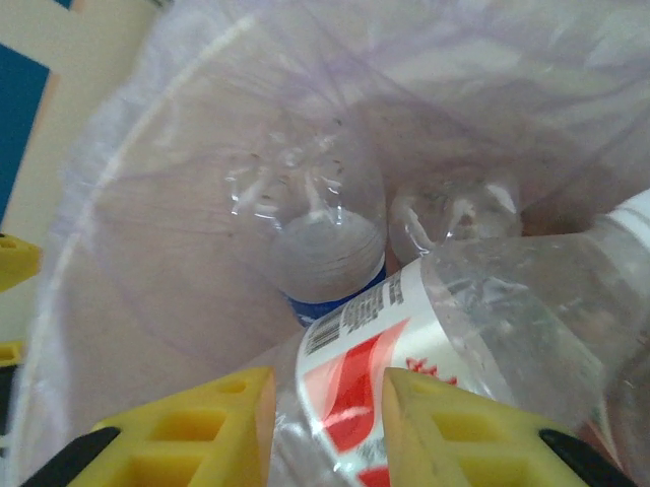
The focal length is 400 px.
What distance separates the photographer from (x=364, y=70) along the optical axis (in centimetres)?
12.7

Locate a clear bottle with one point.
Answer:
(456, 213)

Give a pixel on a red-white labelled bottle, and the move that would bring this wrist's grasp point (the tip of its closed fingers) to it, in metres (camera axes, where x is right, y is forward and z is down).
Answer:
[427,344], offset (0.027, 0.013, -0.007)

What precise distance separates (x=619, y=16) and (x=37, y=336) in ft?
0.681

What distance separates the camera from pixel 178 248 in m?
0.190

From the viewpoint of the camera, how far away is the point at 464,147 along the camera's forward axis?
0.160 m

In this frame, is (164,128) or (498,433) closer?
(498,433)

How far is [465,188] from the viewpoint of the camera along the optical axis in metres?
0.174

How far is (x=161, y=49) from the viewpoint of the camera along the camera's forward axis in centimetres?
13.6

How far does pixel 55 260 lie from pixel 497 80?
0.574 ft

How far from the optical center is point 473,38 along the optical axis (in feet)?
0.338

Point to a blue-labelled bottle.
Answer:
[315, 245]

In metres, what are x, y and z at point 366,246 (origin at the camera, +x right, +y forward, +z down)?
(0.018, 0.171, 0.001)

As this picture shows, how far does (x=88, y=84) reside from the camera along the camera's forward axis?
0.727 m

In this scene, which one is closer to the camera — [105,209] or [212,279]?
[105,209]

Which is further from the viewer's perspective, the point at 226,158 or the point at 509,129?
the point at 226,158

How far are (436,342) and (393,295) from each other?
22 mm

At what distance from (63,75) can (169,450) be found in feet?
2.735

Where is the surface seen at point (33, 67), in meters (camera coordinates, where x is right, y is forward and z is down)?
(-0.482, 0.656, -0.293)

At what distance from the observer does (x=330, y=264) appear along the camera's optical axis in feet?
0.560
